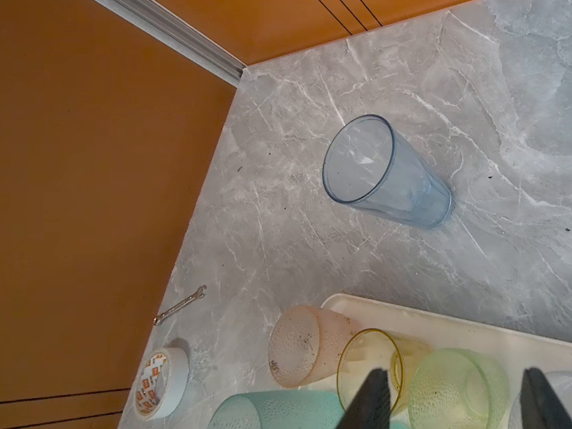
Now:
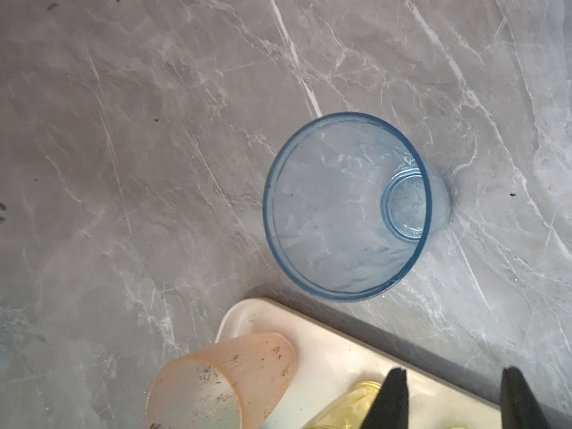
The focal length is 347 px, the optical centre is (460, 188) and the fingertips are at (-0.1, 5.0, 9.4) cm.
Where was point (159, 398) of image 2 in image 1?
[277, 342]
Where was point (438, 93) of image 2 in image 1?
[436, 135]
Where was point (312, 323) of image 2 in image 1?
[371, 302]
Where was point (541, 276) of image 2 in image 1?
[520, 224]
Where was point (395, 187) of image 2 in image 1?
[417, 198]
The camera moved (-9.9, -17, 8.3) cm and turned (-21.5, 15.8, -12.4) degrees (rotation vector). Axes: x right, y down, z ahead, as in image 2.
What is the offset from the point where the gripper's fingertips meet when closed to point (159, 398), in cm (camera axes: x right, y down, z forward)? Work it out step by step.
In image 1: (277, 342)
Lens distortion: small
Without the rotation = (277, 342) rotated by (21.5, -15.8, 12.4) degrees = (131, 161)
Disparity in y = 161 − 398 = -237 px
Pixels from centre = 161 − 188 = -27 px
Depth = (focal length × move down − pixels from centre × move ahead) / disparity = (347 × (-17) − (-27) × 8.3) / (-237) = (-5899 − (-224.1)) / (-237) = -5674.9 / (-237) = 23.9 cm
Right of the camera ≈ -20.8 cm
Down from the camera ≈ 13.6 cm
Offset = (right, down, depth) − fingertips = (-20.8, 13.6, 23.9) − (-0.1, 5.0, 9.4) = (-20.7, 8.6, 14.5) cm
Between the fingers? no
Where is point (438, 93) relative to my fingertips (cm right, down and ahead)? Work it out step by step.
In image 1: (436, 135)
Lens distortion: small
Without the rotation = (436, 135) rotated by (21.5, -15.8, 12.4) degrees = (355, -39)
Disparity in y = -39 − 93 = -132 px
Pixels from centre = -39 − 188 = -227 px
Depth = (focal length × move down − pixels from centre × move ahead) / disparity = (347 × (-17) − (-227) × 8.3) / (-132) = (-5899 − (-1884.1)) / (-132) = -4014.9 / (-132) = 30.4 cm
Right of the camera ≈ -1.9 cm
Down from the camera ≈ -7.8 cm
Offset = (right, down, depth) − fingertips = (-1.9, -7.8, 30.4) − (-0.1, 5.0, 9.4) = (-1.8, -12.8, 21.0) cm
Between the fingers? no
